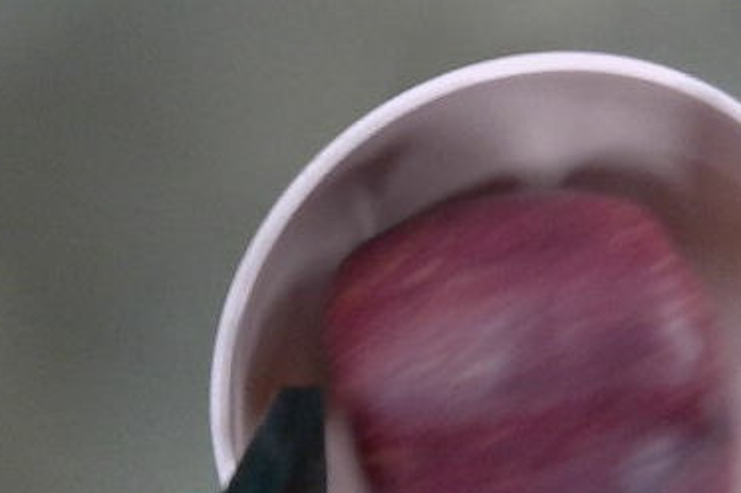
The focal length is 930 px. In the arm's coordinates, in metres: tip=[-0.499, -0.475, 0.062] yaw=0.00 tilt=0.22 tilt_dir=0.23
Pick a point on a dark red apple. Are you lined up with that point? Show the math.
Dark red apple: at (529, 372)
Going straight down, the gripper lands at: (561, 424)
Error right in the picture: about -0.005 m
Error up in the picture: about 0.010 m
Picture right, in the arm's axes = (cos(yaw), sin(yaw)) = (cos(0.00), sin(0.00)) = (1.000, 0.000)
Picture up, in the arm's axes = (-sin(yaw), cos(yaw)) = (0.000, 1.000)
Move = error right * picture right + error up * picture up = -0.005 * (1.000, 0.000) + 0.010 * (0.000, 1.000) = (-0.005, 0.010) m
Goal = tip + move = (-0.499, -0.475) + (-0.005, 0.010) = (-0.504, -0.465) m
Distance to move = sqrt((-0.005)^2 + 0.010^2) = 0.011 m
Lined up (within 0.02 m)? 0.011 < 0.02, so yes
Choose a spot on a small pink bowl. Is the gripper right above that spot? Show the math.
Small pink bowl: at (600, 122)
Going straight down, the gripper lands at: (561, 424)
Error right in the picture: about 0.016 m
Error up in the picture: about 0.050 m
Picture right, in the arm's axes = (cos(yaw), sin(yaw)) = (cos(0.00), sin(0.00)) = (1.000, 0.000)
Picture up, in the arm's axes = (-sin(yaw), cos(yaw)) = (0.000, 1.000)
Move = error right * picture right + error up * picture up = 0.016 * (1.000, 0.000) + 0.050 * (0.000, 1.000) = (0.016, 0.050) m
Goal = tip + move = (-0.499, -0.475) + (0.016, 0.050) = (-0.483, -0.425) m
Distance to move = sqrt(0.016^2 + 0.050^2) = 0.052 m
Lined up (within 0.02 m)? 0.052 >= 0.02, so no
